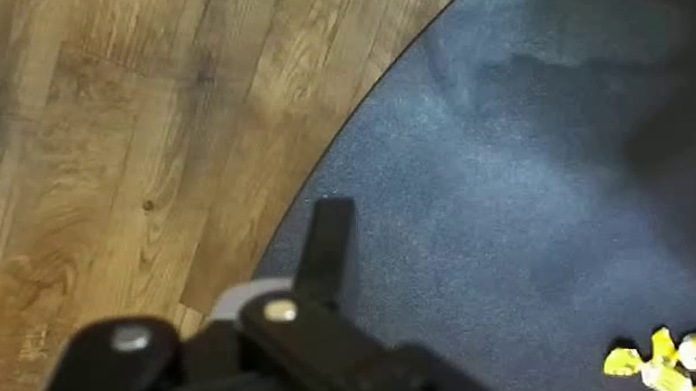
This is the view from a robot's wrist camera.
How far is the spot at 112,211 from the spot at 251,221?
[a] 0.5 feet [b] 0.8 feet [c] 1.2 feet

b

Estimate the real-world distance between the spot at 34,193 and the spot at 95,145.
[a] 0.5 feet [b] 0.3 feet

a

Where along the depth axis is the spot at 179,204, counting from the camera?
[a] 13.8 feet [b] 23.8 feet [c] 8.0 feet [d] 4.7 feet

d

What's the distance from my viewpoint to the spot at 112,211?
[a] 4.8 feet [b] 3.1 feet

a

What's the as-the-crow-flies distance from the spot at 234,16 to the spot at 179,204?
[a] 5.0 feet [b] 2.3 feet [c] 1.1 feet

c

